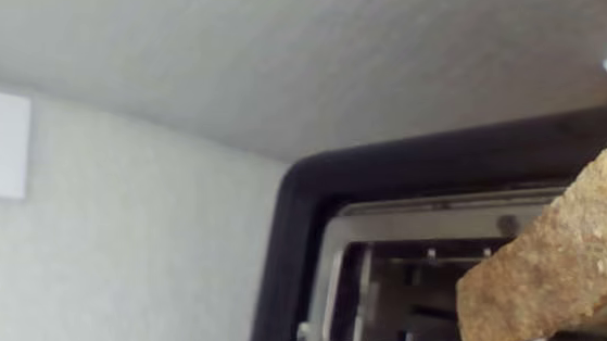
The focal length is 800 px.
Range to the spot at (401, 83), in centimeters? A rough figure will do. 54 centimeters.
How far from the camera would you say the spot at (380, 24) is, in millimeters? 486 millimeters.
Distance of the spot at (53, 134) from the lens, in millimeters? 515 millimeters.
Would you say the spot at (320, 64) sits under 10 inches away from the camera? No.
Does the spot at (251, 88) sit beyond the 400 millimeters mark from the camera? Yes.
